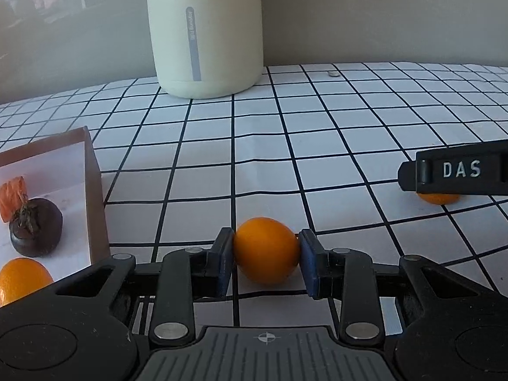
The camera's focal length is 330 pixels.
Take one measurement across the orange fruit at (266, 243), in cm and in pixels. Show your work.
Real size ≈ 2.9 cm
Edges: (262, 284), (270, 218)
Size in pixels = √((270 − 262)² + (284 − 218)²) = 66 px
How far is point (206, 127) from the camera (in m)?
0.304
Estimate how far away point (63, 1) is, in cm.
37.6
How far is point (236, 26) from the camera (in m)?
0.326
